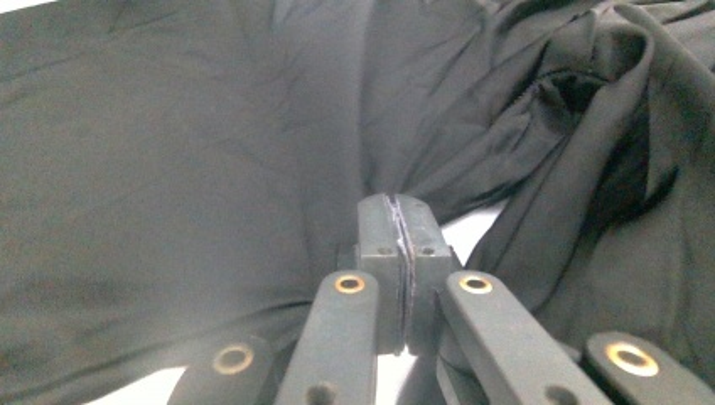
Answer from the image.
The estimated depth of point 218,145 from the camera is 6.7 inches.
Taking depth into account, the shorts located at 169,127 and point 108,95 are 1.7 inches apart.
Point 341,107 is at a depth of 6.7 inches.
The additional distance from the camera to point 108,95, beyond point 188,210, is 1.3 inches.
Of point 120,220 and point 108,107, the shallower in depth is point 120,220.
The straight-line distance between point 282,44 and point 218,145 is 2.7 inches.
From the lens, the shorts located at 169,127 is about 6.9 inches away.
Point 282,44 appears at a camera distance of 7.7 inches.
